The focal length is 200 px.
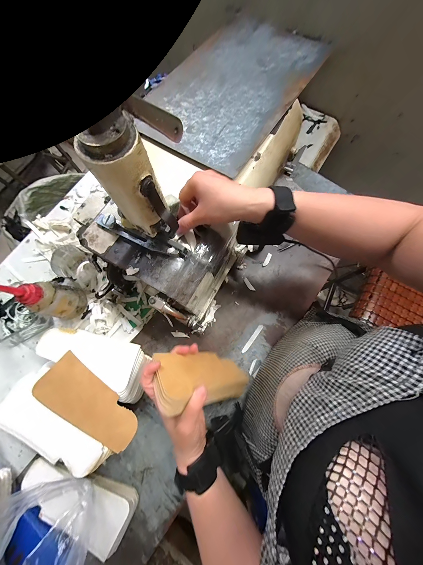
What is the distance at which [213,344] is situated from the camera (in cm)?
39.8

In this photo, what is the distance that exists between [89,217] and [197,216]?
0.631 feet

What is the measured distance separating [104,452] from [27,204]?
74.9cm

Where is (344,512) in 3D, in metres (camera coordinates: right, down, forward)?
(0.089, 0.153, 0.130)

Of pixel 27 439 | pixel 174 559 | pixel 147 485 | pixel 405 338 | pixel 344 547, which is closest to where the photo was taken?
pixel 344 547

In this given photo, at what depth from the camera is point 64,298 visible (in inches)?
14.16

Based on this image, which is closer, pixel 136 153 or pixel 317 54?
pixel 136 153

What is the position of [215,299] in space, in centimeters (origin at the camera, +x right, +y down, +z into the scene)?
(0.9, 3.7, 42.7)

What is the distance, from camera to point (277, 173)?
418 mm

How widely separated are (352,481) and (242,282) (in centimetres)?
32.8

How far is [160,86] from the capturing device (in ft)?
1.284

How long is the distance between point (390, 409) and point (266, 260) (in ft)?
1.091

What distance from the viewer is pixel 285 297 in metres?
0.419

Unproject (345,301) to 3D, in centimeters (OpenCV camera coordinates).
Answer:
(76.4, 11.0, 111.8)

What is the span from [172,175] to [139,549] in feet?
2.194

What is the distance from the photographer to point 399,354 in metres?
0.159

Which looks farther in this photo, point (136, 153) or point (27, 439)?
point (27, 439)

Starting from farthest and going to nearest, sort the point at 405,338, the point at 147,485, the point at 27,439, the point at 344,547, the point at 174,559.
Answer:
the point at 174,559
the point at 147,485
the point at 27,439
the point at 405,338
the point at 344,547

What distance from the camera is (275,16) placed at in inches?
19.78

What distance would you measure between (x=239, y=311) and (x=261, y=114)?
1.242 feet

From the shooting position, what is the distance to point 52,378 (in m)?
0.320

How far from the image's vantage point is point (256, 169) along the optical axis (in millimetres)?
343
